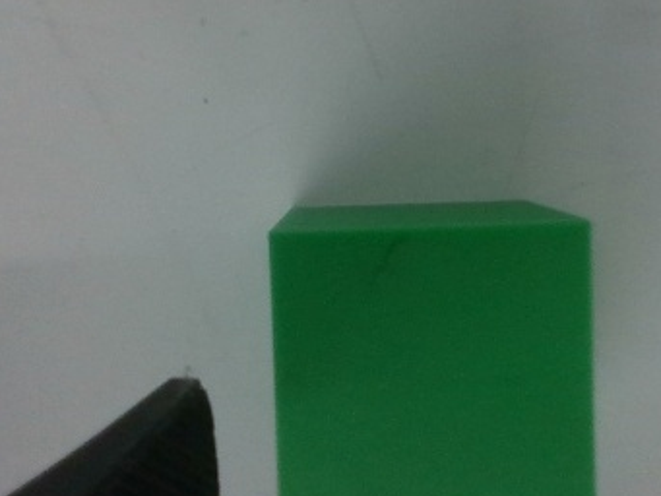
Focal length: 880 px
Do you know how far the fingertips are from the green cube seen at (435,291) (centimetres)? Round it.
Approximately 3 centimetres.
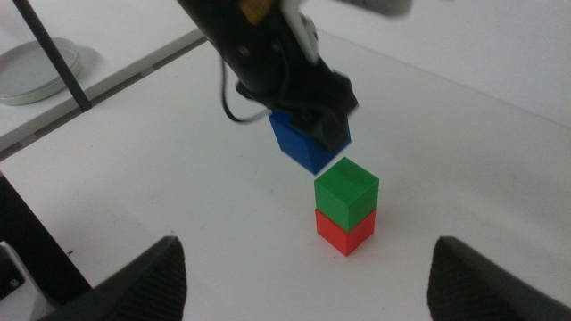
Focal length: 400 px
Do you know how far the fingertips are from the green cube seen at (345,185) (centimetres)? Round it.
Approximately 31 centimetres.
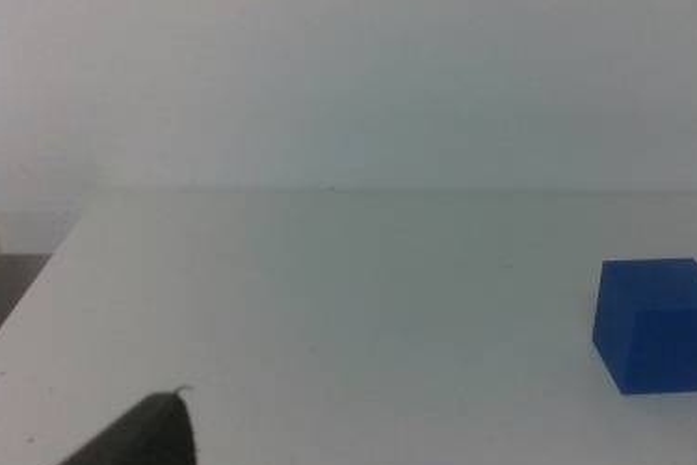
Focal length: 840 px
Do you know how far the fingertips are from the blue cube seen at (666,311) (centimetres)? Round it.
Approximately 31 centimetres.
